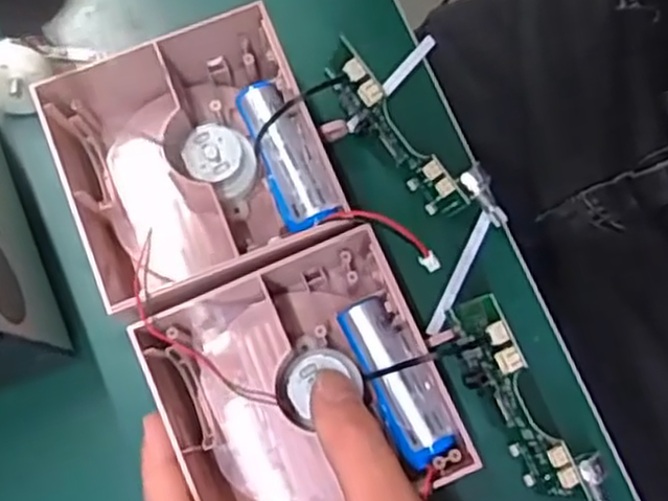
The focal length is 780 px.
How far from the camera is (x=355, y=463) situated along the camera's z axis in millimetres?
261

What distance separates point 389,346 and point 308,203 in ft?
0.220

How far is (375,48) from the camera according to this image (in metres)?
0.364

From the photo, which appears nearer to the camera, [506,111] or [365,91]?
[365,91]

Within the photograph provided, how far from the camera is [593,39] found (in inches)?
19.60

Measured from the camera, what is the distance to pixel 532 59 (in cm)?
50.4

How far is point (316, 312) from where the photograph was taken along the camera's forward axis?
0.330 meters

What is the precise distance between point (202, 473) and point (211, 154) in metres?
0.130

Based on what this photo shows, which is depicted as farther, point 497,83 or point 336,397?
point 497,83

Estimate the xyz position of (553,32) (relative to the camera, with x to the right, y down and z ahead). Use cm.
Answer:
(14.1, -13.9, 50.2)

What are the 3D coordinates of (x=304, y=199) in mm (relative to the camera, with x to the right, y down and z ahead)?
(-12, -21, 320)

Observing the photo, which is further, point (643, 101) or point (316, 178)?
point (643, 101)

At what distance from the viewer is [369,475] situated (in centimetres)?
25.7

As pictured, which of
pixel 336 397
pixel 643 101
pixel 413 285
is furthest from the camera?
pixel 643 101

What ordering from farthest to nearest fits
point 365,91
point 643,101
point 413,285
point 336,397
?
point 643,101, point 413,285, point 365,91, point 336,397

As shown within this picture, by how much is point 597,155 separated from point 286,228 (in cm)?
26.6

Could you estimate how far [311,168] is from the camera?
32.6 centimetres

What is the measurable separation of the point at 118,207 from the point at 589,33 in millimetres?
325

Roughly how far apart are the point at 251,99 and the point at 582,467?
0.201 metres

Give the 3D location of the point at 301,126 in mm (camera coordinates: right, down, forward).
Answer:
(-14, -53, 332)

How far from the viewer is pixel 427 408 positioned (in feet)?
0.979

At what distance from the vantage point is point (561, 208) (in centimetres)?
47.5
